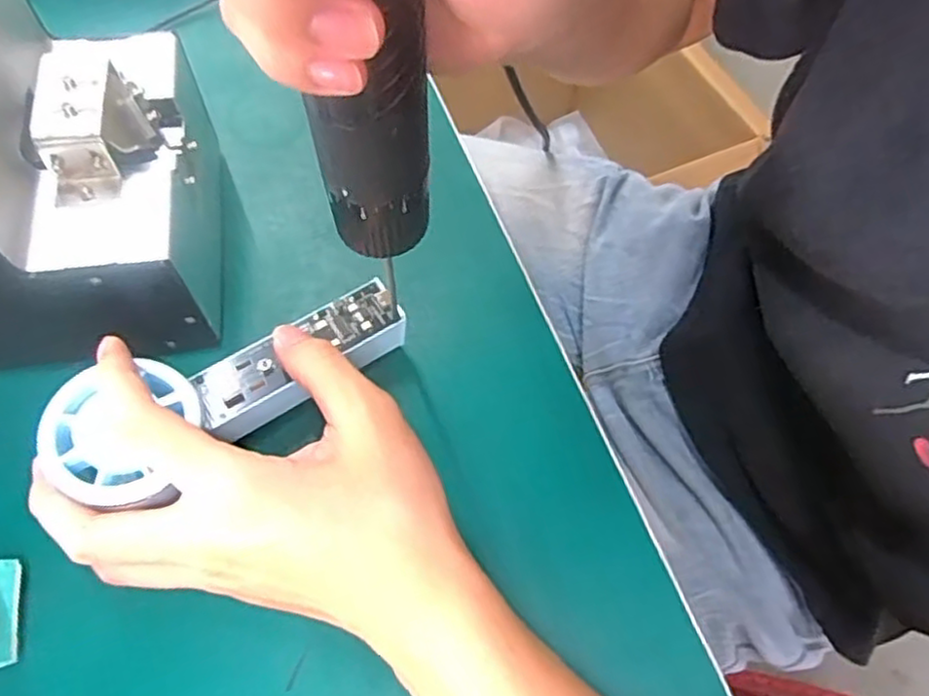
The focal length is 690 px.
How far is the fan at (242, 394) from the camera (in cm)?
28.8
